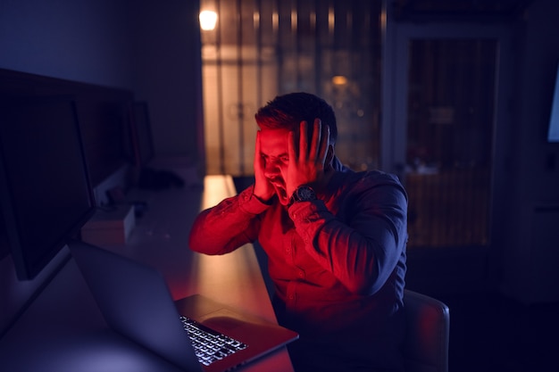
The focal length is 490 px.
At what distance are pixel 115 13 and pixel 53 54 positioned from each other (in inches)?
61.5

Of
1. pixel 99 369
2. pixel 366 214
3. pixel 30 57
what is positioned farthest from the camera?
pixel 30 57

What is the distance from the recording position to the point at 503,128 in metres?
4.04

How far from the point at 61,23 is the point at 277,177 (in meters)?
1.21

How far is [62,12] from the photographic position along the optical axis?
2064 millimetres

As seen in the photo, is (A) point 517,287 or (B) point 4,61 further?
(A) point 517,287

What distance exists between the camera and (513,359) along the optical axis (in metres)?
2.96

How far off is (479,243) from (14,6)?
3885 millimetres

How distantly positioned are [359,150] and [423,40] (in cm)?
105

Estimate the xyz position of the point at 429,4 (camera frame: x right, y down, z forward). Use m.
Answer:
(1.20, -1.46, 3.96)

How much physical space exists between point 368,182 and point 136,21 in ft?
10.2

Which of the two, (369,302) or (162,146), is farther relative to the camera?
(162,146)

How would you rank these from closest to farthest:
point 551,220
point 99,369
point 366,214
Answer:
point 99,369
point 366,214
point 551,220

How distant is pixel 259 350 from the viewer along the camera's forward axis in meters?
1.09

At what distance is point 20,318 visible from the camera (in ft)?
4.31

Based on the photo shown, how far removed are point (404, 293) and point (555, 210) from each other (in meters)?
2.83

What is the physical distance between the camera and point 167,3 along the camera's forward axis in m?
3.92

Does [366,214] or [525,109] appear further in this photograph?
[525,109]

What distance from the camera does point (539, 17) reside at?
3.75 meters

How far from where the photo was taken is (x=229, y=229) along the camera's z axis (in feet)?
5.54

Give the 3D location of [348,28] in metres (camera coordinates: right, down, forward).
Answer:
(0.58, -1.33, 4.18)

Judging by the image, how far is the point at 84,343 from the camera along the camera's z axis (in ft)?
3.84

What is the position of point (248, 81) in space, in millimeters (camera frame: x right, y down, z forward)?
(-261, -884, 4184)
